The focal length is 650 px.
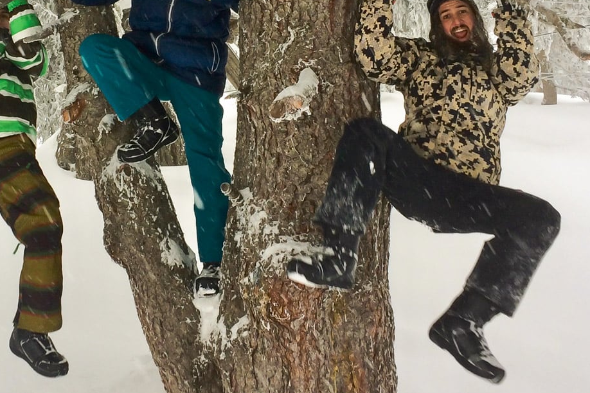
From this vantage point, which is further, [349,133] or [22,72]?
[22,72]

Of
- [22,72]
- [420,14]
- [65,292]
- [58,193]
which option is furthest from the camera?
[420,14]

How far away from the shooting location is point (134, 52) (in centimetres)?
287

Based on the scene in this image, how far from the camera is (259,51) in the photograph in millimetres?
2739

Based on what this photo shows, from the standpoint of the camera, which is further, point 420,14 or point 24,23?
point 420,14

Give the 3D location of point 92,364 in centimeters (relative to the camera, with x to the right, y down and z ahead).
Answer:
(-129, 107, 404)

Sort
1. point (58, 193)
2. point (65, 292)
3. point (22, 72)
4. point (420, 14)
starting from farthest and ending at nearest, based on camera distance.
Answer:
point (420, 14)
point (58, 193)
point (65, 292)
point (22, 72)

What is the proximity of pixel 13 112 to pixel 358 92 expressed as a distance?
63.3 inches

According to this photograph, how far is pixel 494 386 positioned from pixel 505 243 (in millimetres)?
1806

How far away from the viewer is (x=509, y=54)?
9.21ft

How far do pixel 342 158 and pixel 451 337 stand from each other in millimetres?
829

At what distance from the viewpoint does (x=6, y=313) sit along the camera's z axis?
4.44 m

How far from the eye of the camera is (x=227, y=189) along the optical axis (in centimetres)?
283

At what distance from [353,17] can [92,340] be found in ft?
9.31

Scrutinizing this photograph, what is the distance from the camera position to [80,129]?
311cm

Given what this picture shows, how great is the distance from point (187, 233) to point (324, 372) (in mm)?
3373

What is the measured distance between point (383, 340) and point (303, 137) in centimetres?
93

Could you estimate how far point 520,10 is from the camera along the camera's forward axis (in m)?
2.75

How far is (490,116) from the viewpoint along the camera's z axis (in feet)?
9.31

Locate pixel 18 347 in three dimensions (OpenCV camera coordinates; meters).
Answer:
(-1.20, 0.66, 2.72)

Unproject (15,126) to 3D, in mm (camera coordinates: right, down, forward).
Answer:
(-1312, -328, 2928)

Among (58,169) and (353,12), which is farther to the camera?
(58,169)

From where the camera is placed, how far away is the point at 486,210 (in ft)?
8.74
